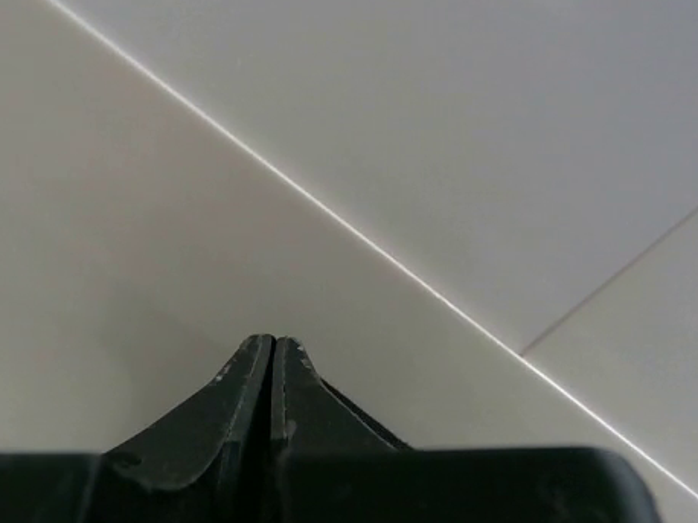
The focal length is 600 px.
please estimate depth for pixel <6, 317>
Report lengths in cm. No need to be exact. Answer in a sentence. Pixel <6, 317> lies at roughly 47cm from the camera.
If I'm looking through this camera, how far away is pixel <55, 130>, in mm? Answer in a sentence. In this image, the depth of pixel <55, 130> is roughly 408mm.
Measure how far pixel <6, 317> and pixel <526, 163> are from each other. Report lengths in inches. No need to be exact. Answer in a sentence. The vector from pixel <6, 317> to pixel <526, 163> has a length of 17in.
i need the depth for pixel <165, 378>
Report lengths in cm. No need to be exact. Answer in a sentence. Pixel <165, 378> appears at a camera distance of 52cm.
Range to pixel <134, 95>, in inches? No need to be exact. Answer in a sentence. Measured from the camera, pixel <134, 95> is 16in away.
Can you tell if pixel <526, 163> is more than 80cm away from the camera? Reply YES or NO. NO.
